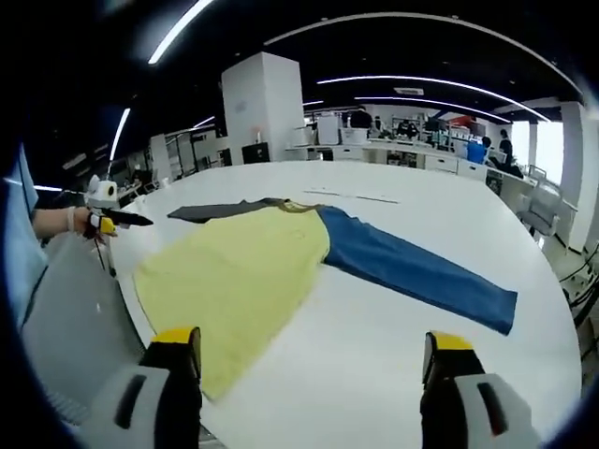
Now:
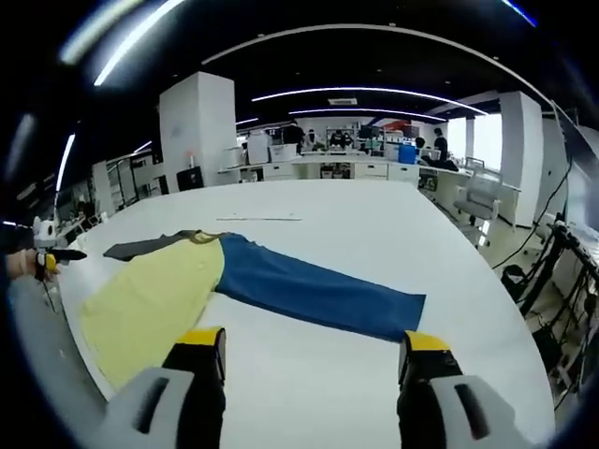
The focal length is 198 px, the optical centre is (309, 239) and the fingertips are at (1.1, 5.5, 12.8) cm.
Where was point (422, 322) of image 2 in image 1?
[515, 317]
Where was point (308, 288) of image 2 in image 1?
[423, 270]
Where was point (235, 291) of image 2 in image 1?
[348, 264]
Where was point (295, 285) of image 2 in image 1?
[409, 266]
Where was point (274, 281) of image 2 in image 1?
[387, 259]
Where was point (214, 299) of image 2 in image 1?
[322, 271]
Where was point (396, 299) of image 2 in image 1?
[495, 293]
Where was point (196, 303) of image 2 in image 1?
[303, 272]
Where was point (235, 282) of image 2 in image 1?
[346, 256]
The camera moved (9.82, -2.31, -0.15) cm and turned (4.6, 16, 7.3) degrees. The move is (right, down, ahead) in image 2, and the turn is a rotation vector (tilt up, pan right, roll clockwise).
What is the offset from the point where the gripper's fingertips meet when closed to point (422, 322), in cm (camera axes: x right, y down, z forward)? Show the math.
Same point in image 1: (515, 317)
Lens distortion: too large to triangulate
Depth by eye ≈ 21.1 cm
Right of the camera ≈ 14.6 cm
Down from the camera ≈ 10.7 cm
From the fingertips = (right, down, depth) - fingertips = (14.6, 10.7, 21.1) - (1.1, 5.5, 12.8) = (13.5, 5.2, 8.3) cm
Between the fingers? no
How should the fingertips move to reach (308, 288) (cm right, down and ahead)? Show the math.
Same point in image 1: (423, 270)
Lens distortion: too large to triangulate
Depth by eye ≈ 28.5 cm
Right of the camera ≈ -0.2 cm
Down from the camera ≈ 7.2 cm
From the fingertips = (right, down, depth) - fingertips = (-0.2, 7.2, 28.5) - (1.1, 5.5, 12.8) = (-1.3, 1.7, 15.7) cm
Between the fingers? no
